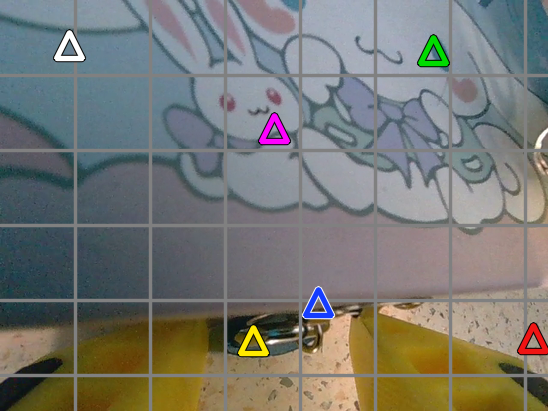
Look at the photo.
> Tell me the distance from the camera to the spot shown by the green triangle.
6.3 centimetres.
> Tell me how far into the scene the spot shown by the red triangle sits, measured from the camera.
17.2 centimetres.
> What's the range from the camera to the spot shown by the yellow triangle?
8.6 centimetres.
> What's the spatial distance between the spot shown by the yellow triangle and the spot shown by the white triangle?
7.6 centimetres.
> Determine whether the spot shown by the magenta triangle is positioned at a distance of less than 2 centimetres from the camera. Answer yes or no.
No.
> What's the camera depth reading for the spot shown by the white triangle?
3.0 centimetres.
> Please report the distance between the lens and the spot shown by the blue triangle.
3.5 centimetres.
